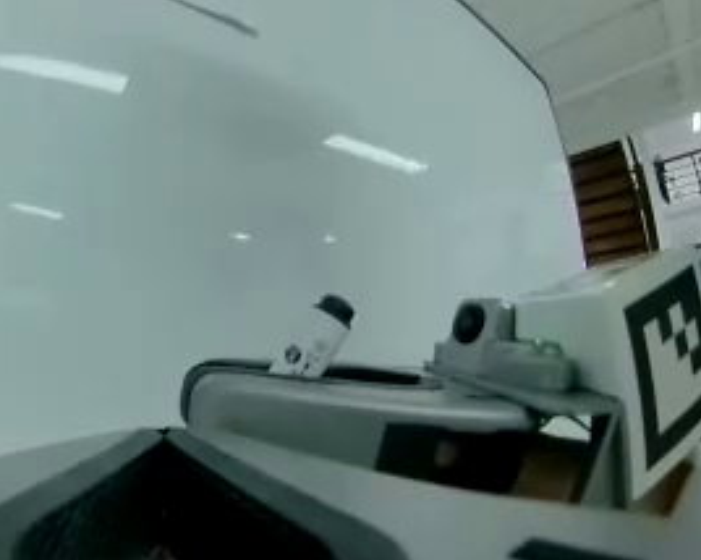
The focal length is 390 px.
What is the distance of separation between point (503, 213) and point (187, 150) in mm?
510

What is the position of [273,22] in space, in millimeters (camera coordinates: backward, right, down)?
(-319, -52, -233)

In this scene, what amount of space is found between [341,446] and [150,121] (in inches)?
8.77

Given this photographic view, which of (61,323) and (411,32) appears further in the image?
(411,32)

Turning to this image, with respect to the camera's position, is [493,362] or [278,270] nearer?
[493,362]

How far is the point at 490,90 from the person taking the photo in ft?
2.268

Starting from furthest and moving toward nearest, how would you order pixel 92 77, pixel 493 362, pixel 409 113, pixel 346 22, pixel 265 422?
pixel 409 113, pixel 346 22, pixel 92 77, pixel 493 362, pixel 265 422

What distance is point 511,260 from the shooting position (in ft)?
2.064

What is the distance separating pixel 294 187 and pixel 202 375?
21.5 centimetres

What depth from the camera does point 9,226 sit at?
15.2cm

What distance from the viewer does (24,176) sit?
0.159 meters

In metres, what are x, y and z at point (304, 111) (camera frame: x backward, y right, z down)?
(-0.330, -0.032, -0.144)

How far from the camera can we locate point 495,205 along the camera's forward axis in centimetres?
60.6

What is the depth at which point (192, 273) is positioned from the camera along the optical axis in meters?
0.237

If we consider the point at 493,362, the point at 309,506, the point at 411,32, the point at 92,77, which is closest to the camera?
the point at 309,506

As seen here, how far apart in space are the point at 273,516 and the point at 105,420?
0.562ft

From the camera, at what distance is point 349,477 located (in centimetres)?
8.9

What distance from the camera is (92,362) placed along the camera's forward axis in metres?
0.185

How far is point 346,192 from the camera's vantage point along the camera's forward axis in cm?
35.6

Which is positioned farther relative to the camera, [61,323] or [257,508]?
[61,323]

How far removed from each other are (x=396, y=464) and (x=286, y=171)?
242mm

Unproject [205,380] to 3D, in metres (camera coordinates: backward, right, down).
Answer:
(-0.119, -0.043, 0.033)

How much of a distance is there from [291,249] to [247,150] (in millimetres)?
82
